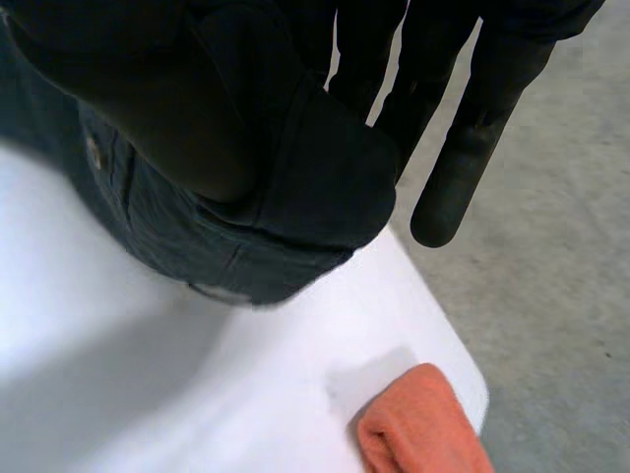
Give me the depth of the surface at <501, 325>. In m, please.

The surface at <501, 325> sits about 0.727 meters away.

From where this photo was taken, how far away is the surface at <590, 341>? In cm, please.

Looks like 64.2 centimeters.

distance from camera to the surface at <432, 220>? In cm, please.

Depth: 12.6 centimeters.

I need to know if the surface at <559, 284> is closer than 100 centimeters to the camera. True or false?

true

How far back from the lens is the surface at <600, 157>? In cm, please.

I'd estimate 57.5 centimeters.

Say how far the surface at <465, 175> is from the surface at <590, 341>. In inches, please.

~27.3 inches

